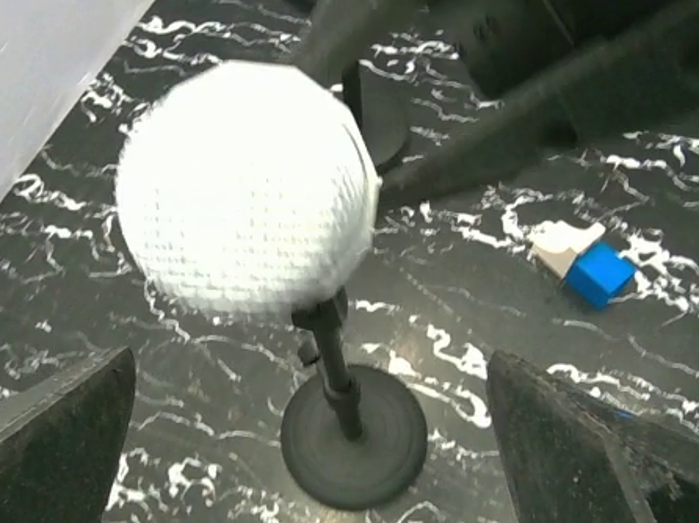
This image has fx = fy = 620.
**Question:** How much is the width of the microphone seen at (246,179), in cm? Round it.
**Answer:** ~5 cm.

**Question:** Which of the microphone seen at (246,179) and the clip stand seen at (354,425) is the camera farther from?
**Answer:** The clip stand.

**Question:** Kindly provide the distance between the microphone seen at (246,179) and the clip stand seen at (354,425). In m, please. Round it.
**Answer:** ~0.37 m.

